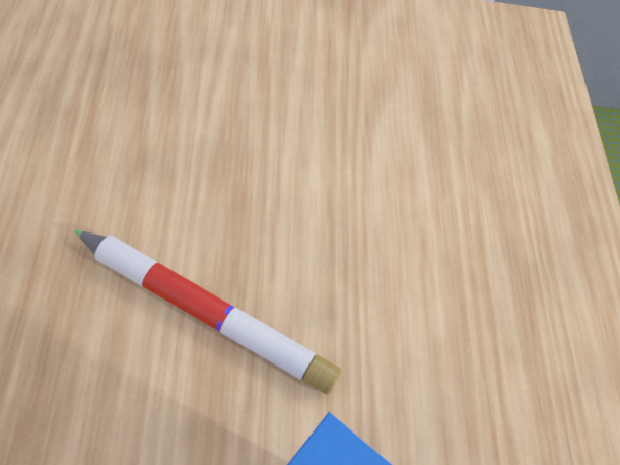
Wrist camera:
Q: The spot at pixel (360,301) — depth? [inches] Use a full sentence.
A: The distance from the camera to the spot at pixel (360,301) is 12.0 inches.
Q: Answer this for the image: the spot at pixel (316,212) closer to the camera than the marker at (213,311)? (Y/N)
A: N
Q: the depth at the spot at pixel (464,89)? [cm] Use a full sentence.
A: The camera is separated from the spot at pixel (464,89) by 38.8 centimeters.
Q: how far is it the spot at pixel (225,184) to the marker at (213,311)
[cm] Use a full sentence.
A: The distance from the spot at pixel (225,184) to the marker at (213,311) is 7.8 centimeters.
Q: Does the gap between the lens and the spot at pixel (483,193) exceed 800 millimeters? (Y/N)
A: N
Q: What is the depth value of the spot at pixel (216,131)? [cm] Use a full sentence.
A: The distance from the camera to the spot at pixel (216,131) is 34.4 centimeters.
